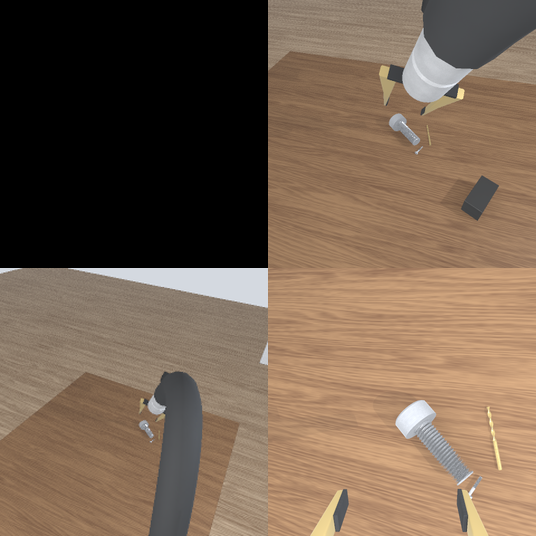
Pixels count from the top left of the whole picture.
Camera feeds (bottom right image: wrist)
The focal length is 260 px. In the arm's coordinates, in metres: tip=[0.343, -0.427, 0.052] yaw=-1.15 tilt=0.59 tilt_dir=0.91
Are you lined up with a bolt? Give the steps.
Bolt: at (474, 487)
Going straight down, the gripper lands at: (442, 473)
Error right in the image ≈ 0.032 m
Error up in the image ≈ -0.011 m
Image right, in the arm's axes = (cos(yaw), sin(yaw)) = (cos(-1.15), sin(-1.15)) = (0.408, -0.913)
Image up, in the arm's axes = (-sin(yaw), cos(yaw)) = (0.913, 0.408)
Move = error right × image right + error up × image up = 0.032 × (0.408, -0.913) + (-0.011) × (0.913, 0.408) = (0.003, -0.034) m
Target = tip + move = (0.343, -0.427) + (0.003, -0.034) = (0.346, -0.461) m
Length of the move = √(0.003² + (-0.034)²) = 0.034 m
Lined up (within 0.02 m)? 0.034 ≥ 0.02, so no
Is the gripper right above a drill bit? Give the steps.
Drill bit: at (494, 441)
Going straight down, the gripper lands at: (442, 473)
Error right in the image ≈ 0.051 m
Error up in the image ≈ 0.032 m
Image right, in the arm's axes = (cos(yaw), sin(yaw)) = (cos(-1.15), sin(-1.15)) = (0.408, -0.913)
Image up, in the arm's axes = (-sin(yaw), cos(yaw)) = (0.913, 0.408)
Move = error right × image right + error up × image up = 0.051 × (0.408, -0.913) + 0.032 × (0.913, 0.408) = (0.050, -0.034) m
Target = tip + move = (0.343, -0.427) + (0.050, -0.034) = (0.393, -0.461) m
Length of the move = √(0.050² + (-0.034)²) = 0.060 m
Lined up (within 0.02 m)? 0.060 ≥ 0.02, so no
